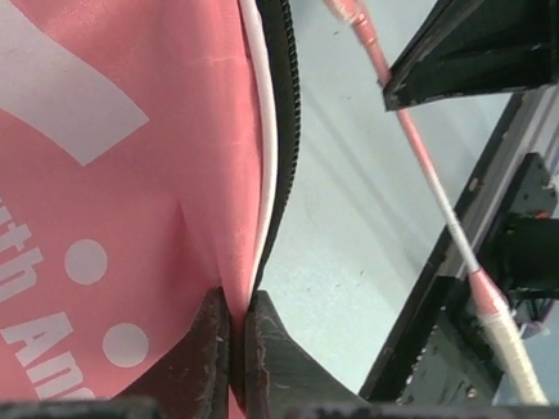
Distance of the spot at (387, 316) from the lens? Measure in m. Leave out the unit. Answer: 0.413
Is the gap between the camera and the spot at (361, 348) smaller than 0.76 meters? Answer yes or no. Answer: yes
depth of the spot at (309, 165)
Measure in m. Leave out the unit. Answer: 0.358
Of the two, the spot at (208, 311) and the spot at (422, 233), which is closest to the camera? Answer: spot at (208, 311)
